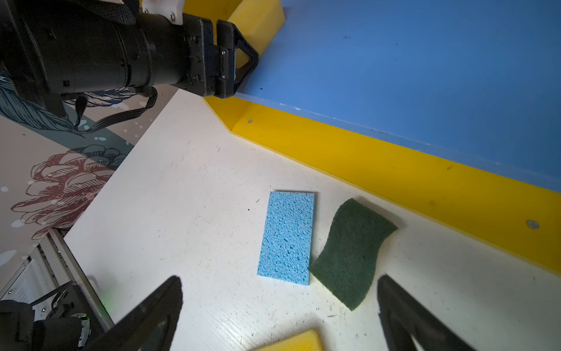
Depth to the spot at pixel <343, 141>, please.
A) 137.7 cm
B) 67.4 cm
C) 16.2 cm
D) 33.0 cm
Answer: D
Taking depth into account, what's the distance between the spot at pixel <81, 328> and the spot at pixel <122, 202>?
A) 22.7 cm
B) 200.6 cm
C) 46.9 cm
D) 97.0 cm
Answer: A
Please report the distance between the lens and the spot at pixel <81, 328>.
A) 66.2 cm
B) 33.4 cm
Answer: B
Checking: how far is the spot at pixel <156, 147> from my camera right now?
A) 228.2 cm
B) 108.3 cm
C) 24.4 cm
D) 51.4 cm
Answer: D
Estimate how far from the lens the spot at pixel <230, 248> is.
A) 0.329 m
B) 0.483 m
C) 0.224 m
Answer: A
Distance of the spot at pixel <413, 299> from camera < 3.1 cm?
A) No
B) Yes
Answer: A
